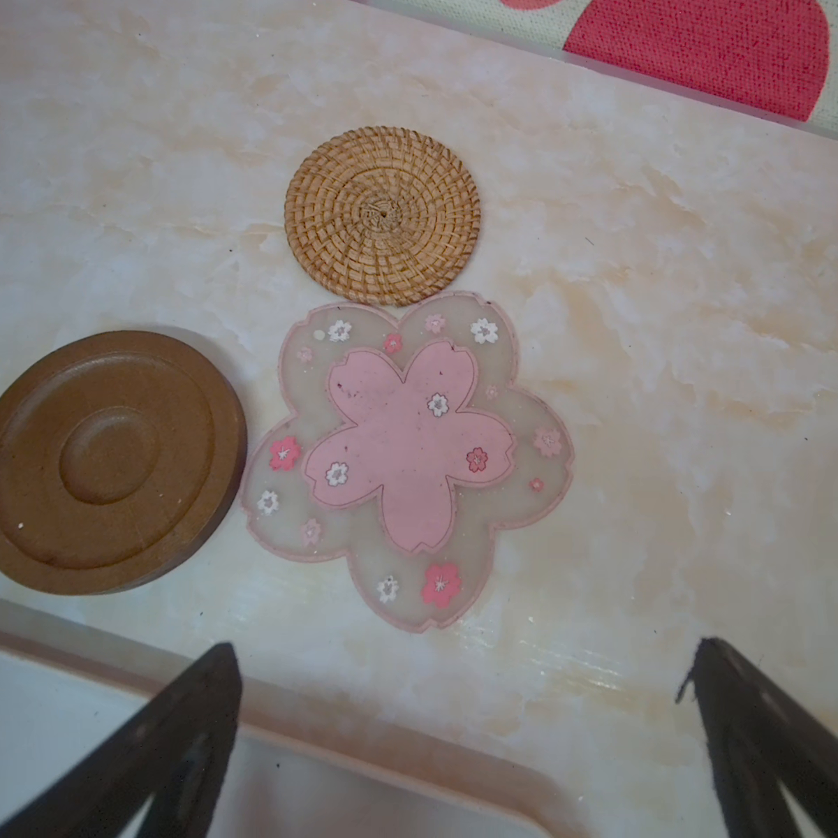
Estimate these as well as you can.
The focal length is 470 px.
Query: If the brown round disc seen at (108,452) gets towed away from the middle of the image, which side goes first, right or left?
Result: left
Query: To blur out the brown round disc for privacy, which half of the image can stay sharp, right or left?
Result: right
